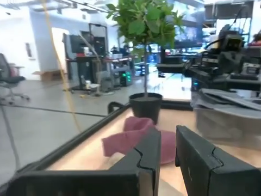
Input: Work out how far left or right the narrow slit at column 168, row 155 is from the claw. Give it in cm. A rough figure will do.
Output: My estimate is 3 cm to the right.
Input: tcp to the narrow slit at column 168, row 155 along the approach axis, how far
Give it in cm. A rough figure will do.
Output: 25 cm forward.
